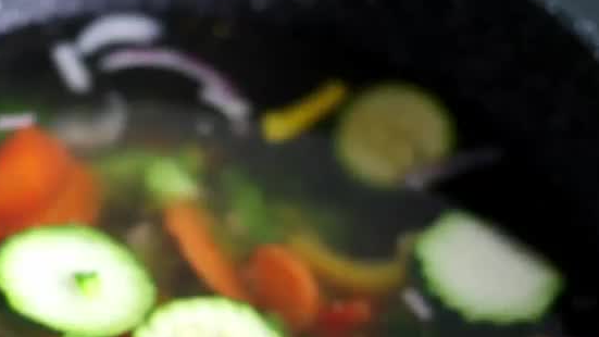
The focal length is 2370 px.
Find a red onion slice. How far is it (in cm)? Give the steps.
Location: (117, 33)
Opposite edges: (74, 40), (160, 24)
Span in the image = sqrt((160 - 74)**2 + (40 - 24)**2) = 87 px
Real span ~ 2.7 cm
Depth = focal length * real span / span in the image = 2370 * 2.7 / 87 = 73.6 cm
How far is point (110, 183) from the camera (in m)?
0.699
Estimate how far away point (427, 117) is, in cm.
73.2
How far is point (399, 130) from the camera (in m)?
0.729
